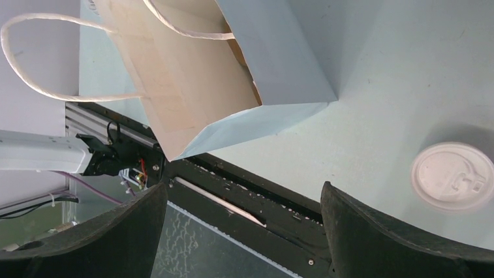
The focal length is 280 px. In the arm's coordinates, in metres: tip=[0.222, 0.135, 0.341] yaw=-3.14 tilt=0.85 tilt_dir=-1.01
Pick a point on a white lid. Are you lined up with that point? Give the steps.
White lid: pixel (453, 174)
Going straight down, the gripper lands at: (355, 130)
Offset right in the image ≈ 0.129 m
Offset up in the image ≈ -0.047 m
Image right, in the arm's axes = (cos(yaw), sin(yaw)) = (cos(-3.14), sin(-3.14)) = (-1.000, -0.002)
Image up, in the arm's axes = (-sin(yaw), cos(yaw)) = (0.002, -1.000)
Move = offset right * image right + offset up * image up = 0.129 * (-1.000, -0.002) + (-0.047) * (0.002, -1.000) = (-0.129, 0.047) m
New position = tip + move = (0.222, 0.135) + (-0.129, 0.047) = (0.093, 0.182) m
Distance to move = sqrt((-0.129)^2 + 0.047^2) = 0.137 m
Lined up (within 0.02 m)? 0.137 >= 0.02, so no
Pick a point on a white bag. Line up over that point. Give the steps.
White bag: pixel (205, 113)
Going straight down, the gripper lands at: (355, 130)
Offset right in the image ≈ -0.141 m
Offset up in the image ≈ 0.028 m
Image right, in the arm's axes = (cos(yaw), sin(yaw)) = (cos(-3.14), sin(-3.14)) = (-1.000, -0.002)
Image up, in the arm's axes = (-sin(yaw), cos(yaw)) = (0.002, -1.000)
Move = offset right * image right + offset up * image up = -0.141 * (-1.000, -0.002) + 0.028 * (0.002, -1.000) = (0.141, -0.028) m
New position = tip + move = (0.222, 0.135) + (0.141, -0.028) = (0.363, 0.107) m
Distance to move = sqrt(0.141^2 + (-0.028)^2) = 0.144 m
Already lined up (within 0.02 m)? 0.144 >= 0.02, so no
